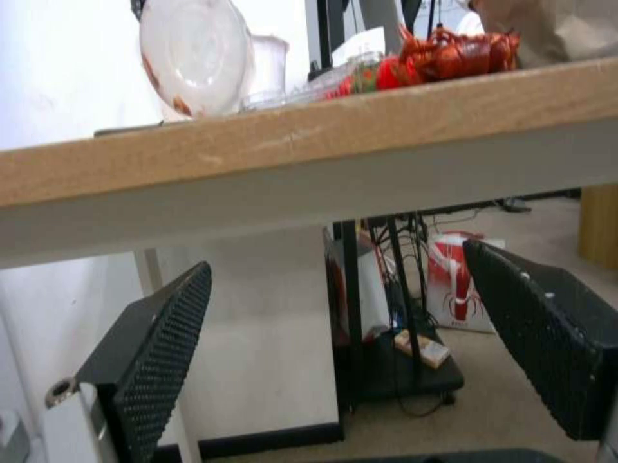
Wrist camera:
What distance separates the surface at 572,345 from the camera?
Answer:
Close to 7.1 cm.
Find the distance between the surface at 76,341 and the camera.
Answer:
Around 89.4 cm.
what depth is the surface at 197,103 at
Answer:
It's 17.3 cm away.
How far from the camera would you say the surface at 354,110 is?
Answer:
Roughly 14.9 cm.
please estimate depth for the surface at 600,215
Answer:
Approximately 171.4 cm.
